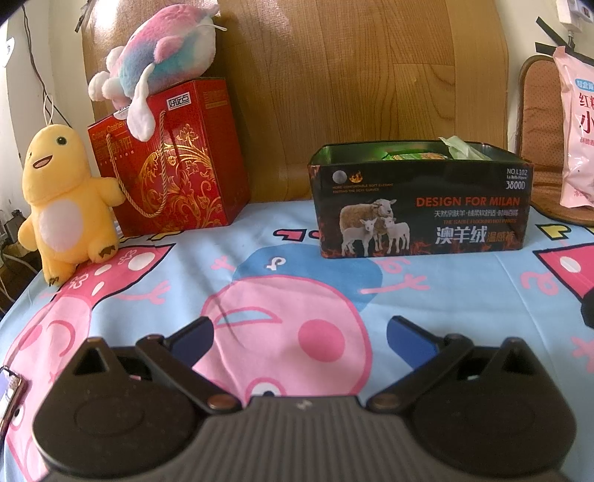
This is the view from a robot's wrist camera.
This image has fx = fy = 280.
(1) Judge whether point <527, 299> lies more than 9 cm away from the camera. Answer yes or no.
Solution: yes
(2) Say the depth of point <383, 214>. In centimeters, please.
Solution: I'd say 21.7 cm.
(3) Does the camera see point <383, 354> at a greater distance than point <293, 111>? Answer yes or no.
Solution: no
(4) How far does point <106, 303> lie from the point of view of this shot (centimeters)?
Solution: Depth: 22.4 cm.
(5) Depth of point <484, 360> from the viewer (centimeters)?
Solution: 7.0 cm from the camera.
(6) Tell me how far into the scene point <508, 153> sits, measured from the camera. In centimeters, please.
Solution: Roughly 21.1 cm.
(7) Say how far point <484, 360> is from point <383, 214>. In centimeters, please.
Solution: Roughly 16.1 cm in a straight line.
(8) Work out how far point <508, 153> is from point <106, 303>. In centimeters, please.
Solution: About 43.4 cm apart.
